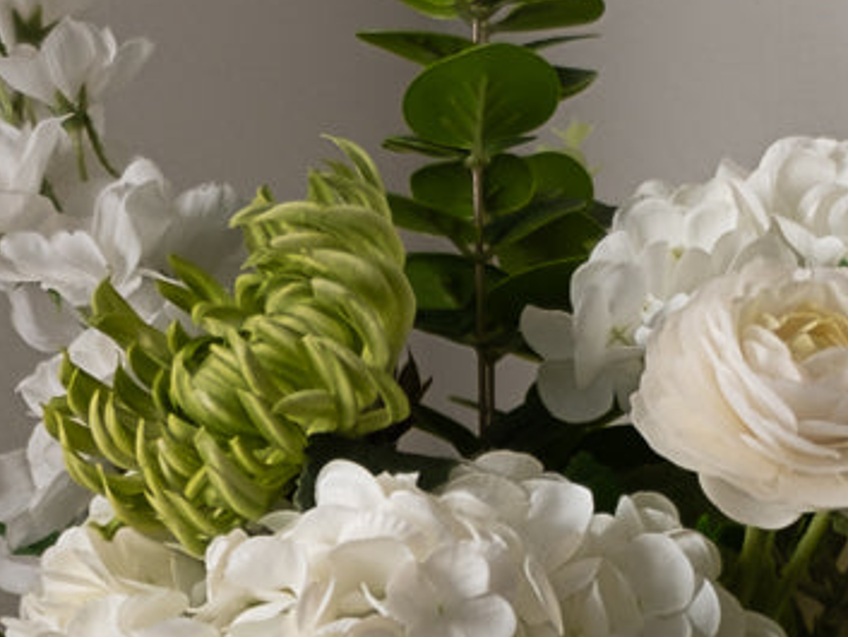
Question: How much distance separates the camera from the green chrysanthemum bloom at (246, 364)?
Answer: Around 69.6 centimetres

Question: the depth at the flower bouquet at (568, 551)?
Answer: Around 68.8 centimetres

